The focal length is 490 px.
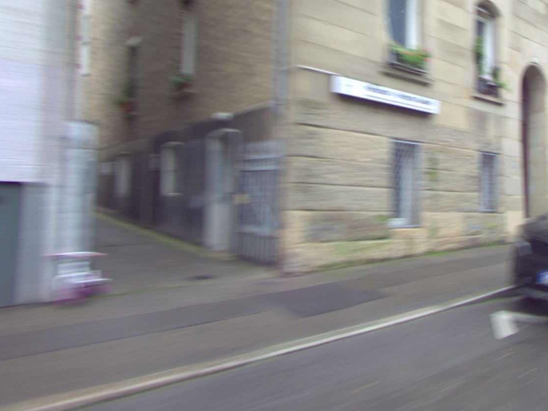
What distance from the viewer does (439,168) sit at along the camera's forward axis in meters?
8.89

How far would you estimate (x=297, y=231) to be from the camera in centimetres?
716

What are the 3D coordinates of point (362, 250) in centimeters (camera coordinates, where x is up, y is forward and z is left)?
(-69, 778, -142)

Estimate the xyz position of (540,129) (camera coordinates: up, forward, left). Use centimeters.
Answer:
(180, 1137, -664)

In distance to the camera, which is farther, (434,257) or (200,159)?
(200,159)

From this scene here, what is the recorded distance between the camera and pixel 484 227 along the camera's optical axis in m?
9.58

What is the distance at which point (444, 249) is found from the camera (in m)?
8.81

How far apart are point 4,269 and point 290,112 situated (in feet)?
13.4

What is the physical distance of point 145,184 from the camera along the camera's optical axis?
13.0 meters

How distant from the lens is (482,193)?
10.2 meters

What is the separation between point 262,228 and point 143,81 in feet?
24.2

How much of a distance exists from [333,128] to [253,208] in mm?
1926

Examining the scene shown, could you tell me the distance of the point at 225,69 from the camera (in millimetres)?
9478

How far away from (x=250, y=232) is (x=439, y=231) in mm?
3469

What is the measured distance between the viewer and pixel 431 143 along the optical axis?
8.80m

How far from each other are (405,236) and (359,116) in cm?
217

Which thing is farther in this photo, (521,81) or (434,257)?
(521,81)

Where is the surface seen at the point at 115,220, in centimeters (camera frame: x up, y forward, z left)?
(-36, 1434, 429)

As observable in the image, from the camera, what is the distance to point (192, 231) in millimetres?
10569

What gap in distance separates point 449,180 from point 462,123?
1255 mm

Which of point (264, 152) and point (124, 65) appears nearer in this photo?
point (264, 152)

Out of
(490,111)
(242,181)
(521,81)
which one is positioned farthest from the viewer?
(521,81)

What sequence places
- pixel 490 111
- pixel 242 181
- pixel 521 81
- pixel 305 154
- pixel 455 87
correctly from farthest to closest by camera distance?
pixel 521 81 → pixel 490 111 → pixel 455 87 → pixel 242 181 → pixel 305 154
